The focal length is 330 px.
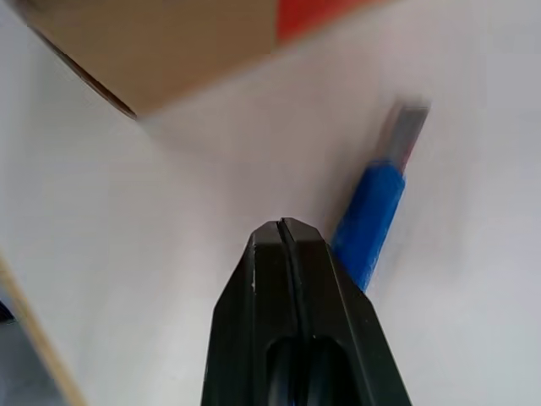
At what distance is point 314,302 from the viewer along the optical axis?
0.061 metres

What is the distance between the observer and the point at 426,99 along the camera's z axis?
0.120m

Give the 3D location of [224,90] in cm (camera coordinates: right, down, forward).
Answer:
(-1.6, -4.3, 12.7)

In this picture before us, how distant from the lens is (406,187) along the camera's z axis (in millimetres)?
116

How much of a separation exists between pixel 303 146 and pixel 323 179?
1.4 centimetres

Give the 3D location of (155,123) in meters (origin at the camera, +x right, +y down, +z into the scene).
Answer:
(-0.042, -0.030, 0.126)

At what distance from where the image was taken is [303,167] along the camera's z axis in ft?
0.396

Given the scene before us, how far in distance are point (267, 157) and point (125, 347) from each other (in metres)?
0.084

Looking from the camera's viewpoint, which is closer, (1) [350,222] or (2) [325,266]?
(2) [325,266]

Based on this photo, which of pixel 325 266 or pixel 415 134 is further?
pixel 415 134

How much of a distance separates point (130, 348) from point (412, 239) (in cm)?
10.5

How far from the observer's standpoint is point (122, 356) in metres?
0.114

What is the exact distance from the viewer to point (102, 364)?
115mm

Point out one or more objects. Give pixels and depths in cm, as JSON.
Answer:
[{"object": "blue cutter", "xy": [370, 222], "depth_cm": 11.2}]

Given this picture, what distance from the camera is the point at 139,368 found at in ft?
0.373

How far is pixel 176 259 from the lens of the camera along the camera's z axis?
11.8 centimetres

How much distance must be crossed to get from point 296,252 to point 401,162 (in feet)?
0.222
